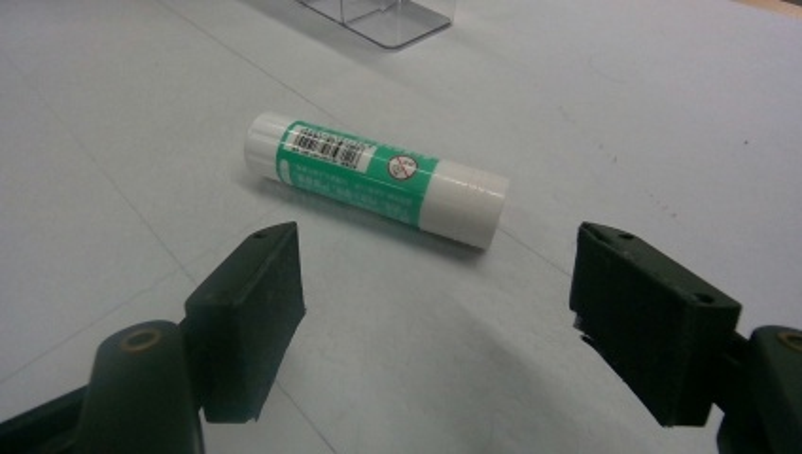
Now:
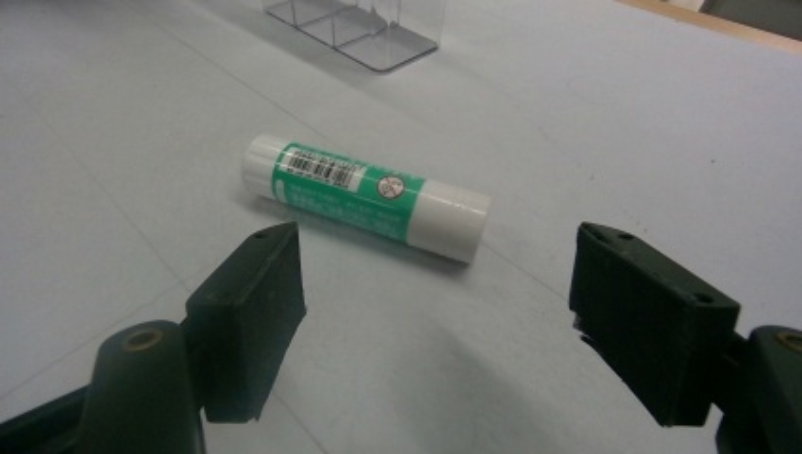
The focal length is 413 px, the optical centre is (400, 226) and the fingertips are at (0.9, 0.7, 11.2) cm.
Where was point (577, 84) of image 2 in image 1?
[599, 61]
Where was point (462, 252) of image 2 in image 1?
[478, 237]
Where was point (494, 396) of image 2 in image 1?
[512, 390]
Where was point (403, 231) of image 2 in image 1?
[415, 215]
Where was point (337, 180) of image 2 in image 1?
[345, 160]
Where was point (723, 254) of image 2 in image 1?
[756, 242]
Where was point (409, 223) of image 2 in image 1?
[421, 206]
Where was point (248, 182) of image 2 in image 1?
[252, 162]
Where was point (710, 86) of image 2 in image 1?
[742, 62]
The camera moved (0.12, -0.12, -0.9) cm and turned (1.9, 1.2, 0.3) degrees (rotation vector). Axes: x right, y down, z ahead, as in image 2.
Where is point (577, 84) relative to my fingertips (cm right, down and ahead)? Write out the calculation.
Match in image 1: (599, 61)
Lens distortion: small
Without the rotation = (599, 61) rotated by (-1.9, -1.2, -0.3) degrees = (585, 77)
Shift in x = 585 - 577 = 8 px, too small to triangulate
Depth ~ 25.4 cm
Right of the camera = (x - centre x) * depth / focal length = (577 - 400) * 25.4 / 413 = 10.9 cm
Down from the camera = (y - centre y) * depth / focal length = (84 - 226) * 25.4 / 413 = -8.7 cm
Offset = (right, down, depth) - fingertips = (10.9, -8.7, 25.4) - (0.9, 0.7, 11.2) = (10.0, -9.4, 14.2) cm
Is that point where the fingertips would close? no
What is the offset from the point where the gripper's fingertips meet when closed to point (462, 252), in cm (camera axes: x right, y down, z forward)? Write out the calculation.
Match in image 1: (478, 237)
Lens distortion: small
Without the rotation = (478, 237) rotated by (-1.9, -1.2, -0.3) degrees = (469, 250)
Shift in x = 469 - 462 = 7 px, too small to triangulate
Depth ~ 14.9 cm
Right of the camera = (x - centre x) * depth / focal length = (462 - 400) * 14.9 / 413 = 2.2 cm
Down from the camera = (y - centre y) * depth / focal length = (252 - 226) * 14.9 / 413 = 0.9 cm
Offset = (right, down, depth) - fingertips = (2.2, 0.9, 14.9) - (0.9, 0.7, 11.2) = (1.3, 0.2, 3.7) cm
Is that point where the fingertips would close? no
